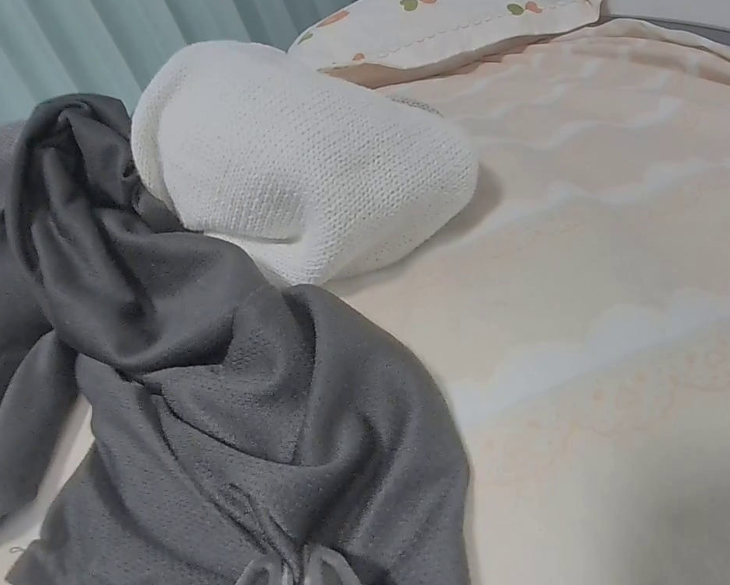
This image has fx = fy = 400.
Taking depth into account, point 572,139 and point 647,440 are 19.4 cm apart.
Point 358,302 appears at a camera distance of 15.3 cm.
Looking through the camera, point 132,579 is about 7.1 cm away.
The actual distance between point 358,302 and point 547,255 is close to 7.2 cm.
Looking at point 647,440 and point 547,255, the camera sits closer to point 647,440.
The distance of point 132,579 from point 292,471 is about 5.0 cm.
